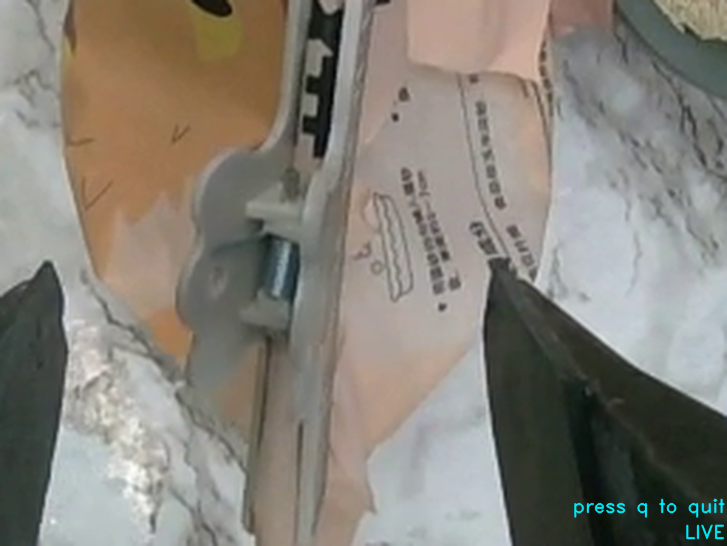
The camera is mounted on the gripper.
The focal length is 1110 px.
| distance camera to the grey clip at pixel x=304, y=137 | 19 centimeters |
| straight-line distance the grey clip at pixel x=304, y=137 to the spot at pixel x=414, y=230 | 7 centimeters |
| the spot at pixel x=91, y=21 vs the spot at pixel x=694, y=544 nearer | The spot at pixel x=694, y=544 |
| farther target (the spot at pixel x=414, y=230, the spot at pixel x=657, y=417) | The spot at pixel x=414, y=230 |
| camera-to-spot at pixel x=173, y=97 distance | 24 centimeters |
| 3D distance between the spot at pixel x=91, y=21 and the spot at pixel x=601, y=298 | 18 centimeters |
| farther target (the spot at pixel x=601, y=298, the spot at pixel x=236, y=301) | The spot at pixel x=601, y=298 |
